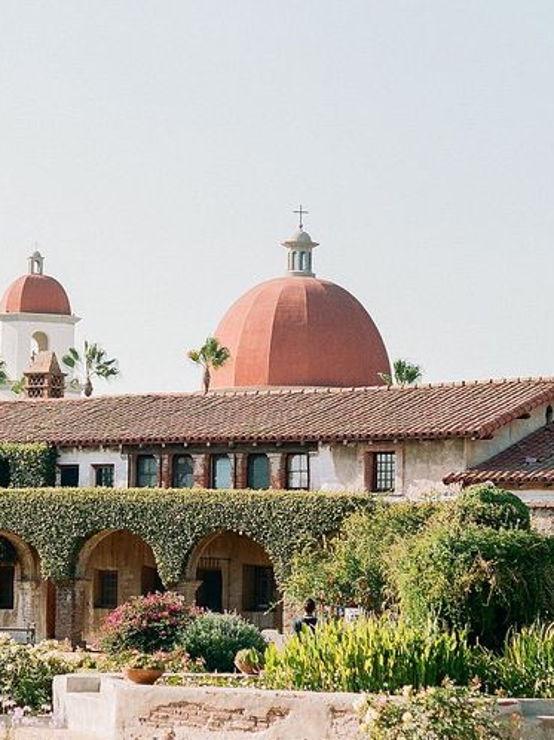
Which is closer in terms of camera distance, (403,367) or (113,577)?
(113,577)

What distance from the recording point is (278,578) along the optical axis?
47.9m

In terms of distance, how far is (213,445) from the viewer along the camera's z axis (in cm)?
5155

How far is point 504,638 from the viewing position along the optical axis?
22.8 metres

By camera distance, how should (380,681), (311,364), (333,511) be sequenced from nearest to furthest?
1. (380,681)
2. (333,511)
3. (311,364)

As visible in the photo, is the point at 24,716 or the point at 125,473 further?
the point at 125,473

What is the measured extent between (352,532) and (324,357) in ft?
109

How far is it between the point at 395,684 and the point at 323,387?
47.0 m

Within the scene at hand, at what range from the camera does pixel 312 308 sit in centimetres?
7036

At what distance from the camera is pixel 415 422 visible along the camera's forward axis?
160 ft

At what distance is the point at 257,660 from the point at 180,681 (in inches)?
44.7

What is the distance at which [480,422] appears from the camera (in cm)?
4738

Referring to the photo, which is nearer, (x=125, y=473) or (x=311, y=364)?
(x=125, y=473)

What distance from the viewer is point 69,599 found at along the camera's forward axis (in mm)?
52504

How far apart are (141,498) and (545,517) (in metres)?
11.8

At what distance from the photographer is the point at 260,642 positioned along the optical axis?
92.3 ft

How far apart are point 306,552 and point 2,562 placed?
12785 mm

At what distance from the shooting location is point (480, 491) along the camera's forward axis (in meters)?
26.7

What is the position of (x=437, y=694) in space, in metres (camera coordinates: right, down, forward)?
(1.51, 3.05, 17.27)

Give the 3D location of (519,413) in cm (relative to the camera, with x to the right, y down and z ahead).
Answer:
(640, 115, 4818)

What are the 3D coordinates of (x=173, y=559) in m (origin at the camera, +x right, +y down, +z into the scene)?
(-2.86, 5.20, 50.04)

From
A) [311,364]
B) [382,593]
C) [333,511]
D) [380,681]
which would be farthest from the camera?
[311,364]

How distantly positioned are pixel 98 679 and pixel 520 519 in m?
6.34
